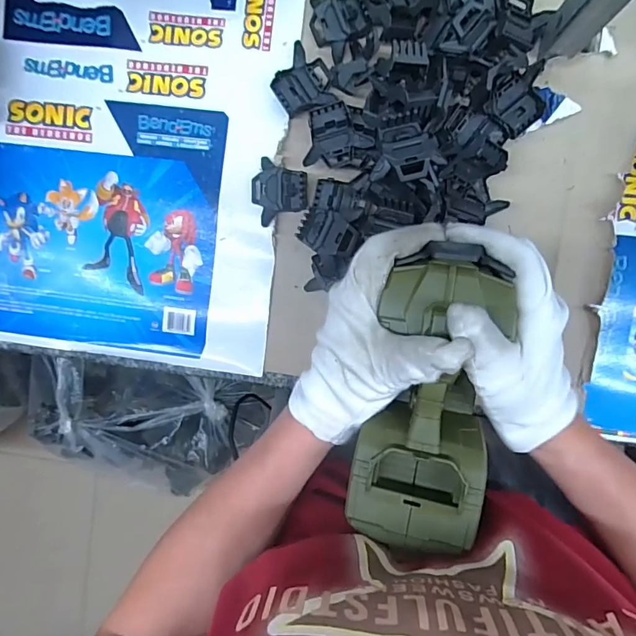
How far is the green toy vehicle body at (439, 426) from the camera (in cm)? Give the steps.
Edge pixels: (457, 261), (406, 549)
Actual size ~ 18.5 cm
Size in pixels = sqrt((457 - 406)**2 + (549 - 261)**2) = 292 px
Focal length ~ 450 px
Depth = focal length * actual size / size in pixels = 450 * 18.5 / 292 = 28.5 cm
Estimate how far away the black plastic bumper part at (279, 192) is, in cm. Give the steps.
Edge pixels: (267, 157), (267, 227)
Actual size ~ 7.2 cm
Size in pixels = 227 - 157 = 70 px
Depth = focal length * actual size / size in pixels = 450 * 7.2 / 70 = 46.3 cm
